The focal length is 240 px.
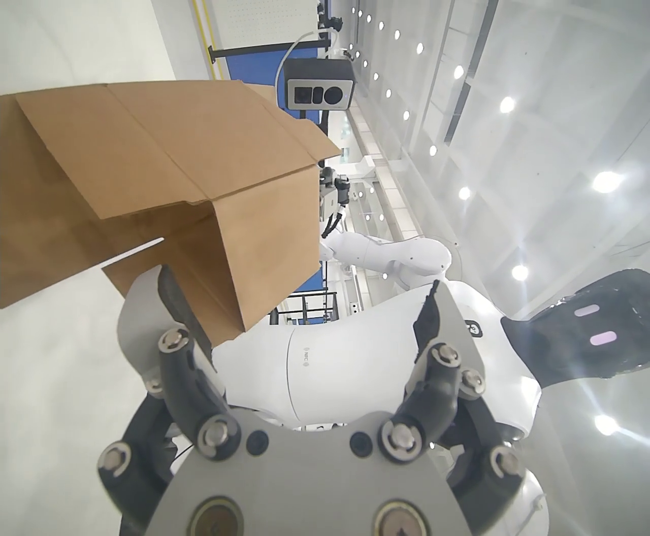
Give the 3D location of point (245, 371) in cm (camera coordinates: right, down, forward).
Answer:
(-13.0, 19.6, 47.8)

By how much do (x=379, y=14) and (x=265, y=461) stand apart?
8769mm

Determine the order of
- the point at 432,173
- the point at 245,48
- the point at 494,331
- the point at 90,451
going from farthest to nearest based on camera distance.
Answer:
the point at 432,173
the point at 245,48
the point at 494,331
the point at 90,451

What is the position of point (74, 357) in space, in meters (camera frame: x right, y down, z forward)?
(-0.244, 0.087, 0.235)

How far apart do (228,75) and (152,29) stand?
8.651 feet

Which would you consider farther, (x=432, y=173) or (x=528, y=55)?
(x=432, y=173)

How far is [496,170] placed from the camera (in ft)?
13.943

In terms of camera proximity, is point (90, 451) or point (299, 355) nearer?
point (90, 451)

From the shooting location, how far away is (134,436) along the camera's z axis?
0.213ft

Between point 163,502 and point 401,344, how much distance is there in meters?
0.438

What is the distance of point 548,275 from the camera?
3651 millimetres

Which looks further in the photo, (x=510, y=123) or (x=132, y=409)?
(x=510, y=123)

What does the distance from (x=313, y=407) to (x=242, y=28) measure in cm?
310.5

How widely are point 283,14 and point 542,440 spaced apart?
20.922 feet

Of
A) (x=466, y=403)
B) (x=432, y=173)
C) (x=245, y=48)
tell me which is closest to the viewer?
(x=466, y=403)

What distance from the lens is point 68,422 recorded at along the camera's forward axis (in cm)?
21.6

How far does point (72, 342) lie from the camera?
235 millimetres

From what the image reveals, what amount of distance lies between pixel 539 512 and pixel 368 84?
8.708 meters

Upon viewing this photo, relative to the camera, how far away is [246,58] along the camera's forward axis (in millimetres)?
2311

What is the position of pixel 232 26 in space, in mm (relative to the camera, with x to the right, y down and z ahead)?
(-729, -2289, 2100)

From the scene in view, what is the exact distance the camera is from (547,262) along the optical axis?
11.989 ft

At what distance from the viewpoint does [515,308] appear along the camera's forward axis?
4.136 m

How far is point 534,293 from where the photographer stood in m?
3.841
